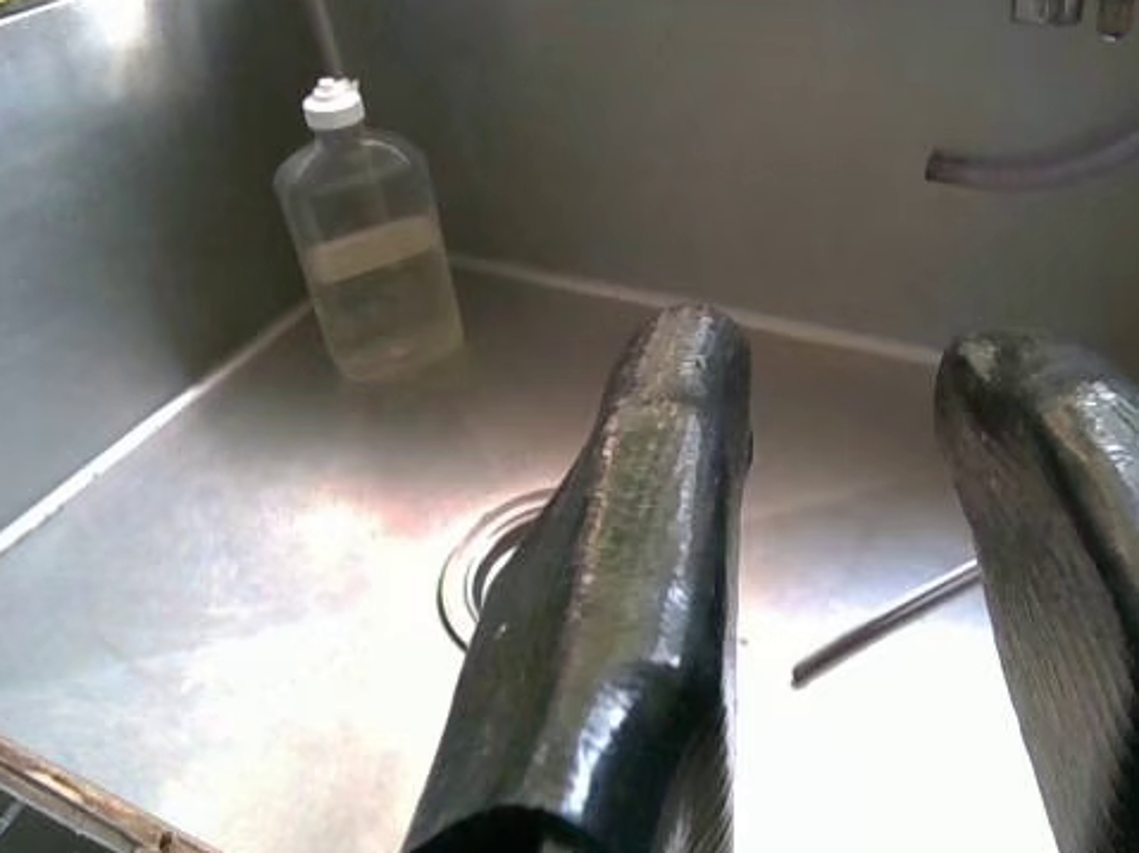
Guess the length of the bottle at (358, 194). (Unit: m) Just the number.
0.165

Find the true width of the bottle at (358, 194). (Unit: m) Just the number.
0.074

Tell me the distance from the camera to the bottle at (358, 194). (Unit: m) Just the number.
0.491

